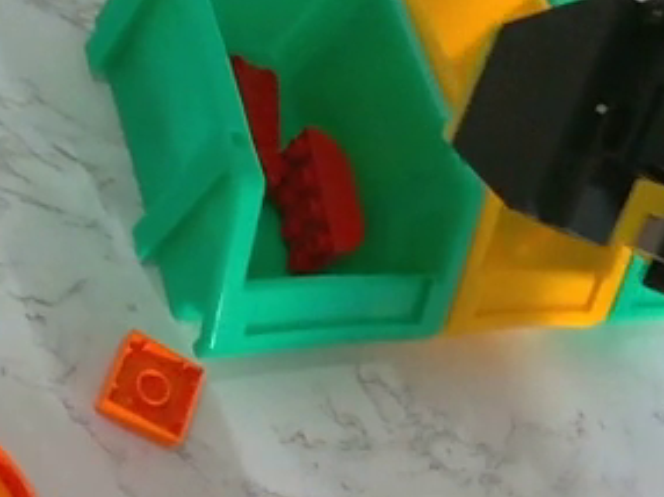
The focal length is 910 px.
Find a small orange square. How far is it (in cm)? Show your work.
Location: (152, 393)
Opposite edges: (113, 370), (194, 410)
Size in pixels = sqrt((194 - 113)^2 + (410 - 370)^2) = 90 px
Physical size: about 3.2 cm
Depth = focal length * physical size / size in pixels = 910 * 3.2 / 90 = 32.4 cm
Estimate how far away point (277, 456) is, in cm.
35.2
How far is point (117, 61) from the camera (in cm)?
38.1
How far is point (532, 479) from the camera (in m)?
0.425
